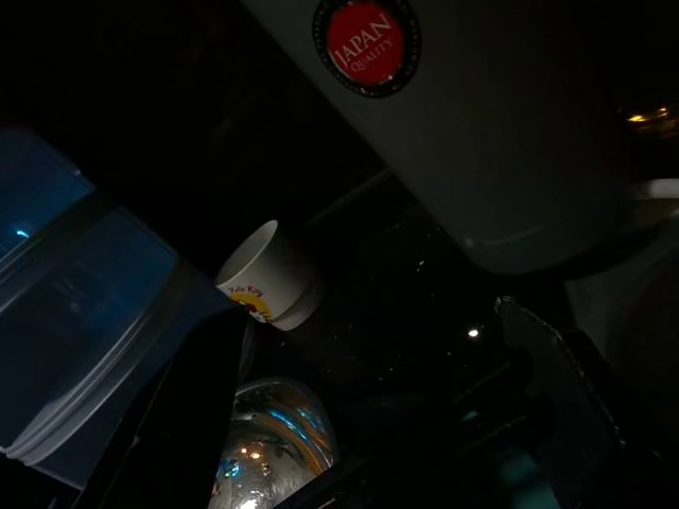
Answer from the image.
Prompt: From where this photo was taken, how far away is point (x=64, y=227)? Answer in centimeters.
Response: Estimated at 38.7 cm.

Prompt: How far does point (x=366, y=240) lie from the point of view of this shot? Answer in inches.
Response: Somewhere near 17.0 in.

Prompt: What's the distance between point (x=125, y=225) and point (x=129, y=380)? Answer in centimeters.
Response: Somewhere around 14.6 cm.

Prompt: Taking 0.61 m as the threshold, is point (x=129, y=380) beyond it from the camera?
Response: No

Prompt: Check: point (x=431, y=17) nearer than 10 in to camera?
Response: Yes

